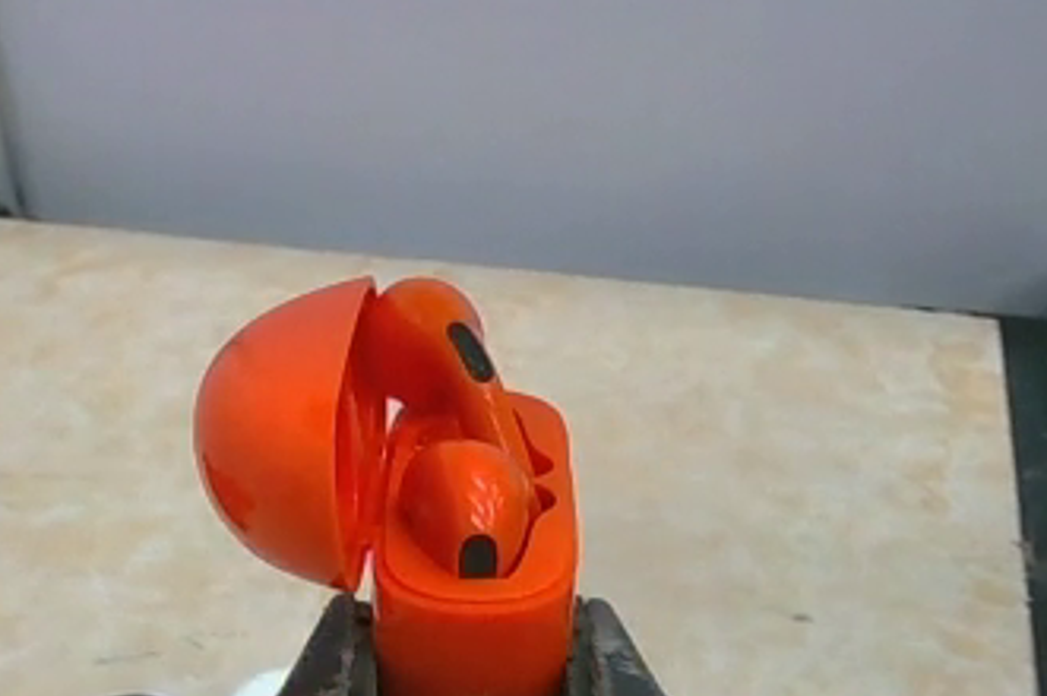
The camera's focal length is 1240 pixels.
The physical width of the lid @ (286, 422) comes out to 18 millimeters.
